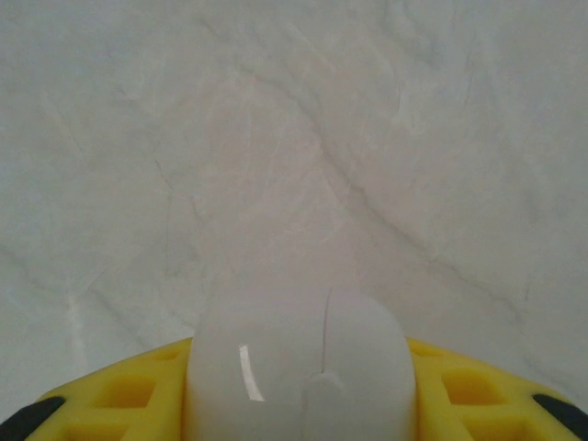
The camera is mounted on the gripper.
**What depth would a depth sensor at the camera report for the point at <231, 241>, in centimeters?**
25.1

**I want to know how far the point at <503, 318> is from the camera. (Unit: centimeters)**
24.3

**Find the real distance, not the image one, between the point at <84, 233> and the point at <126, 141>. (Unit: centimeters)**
7.5

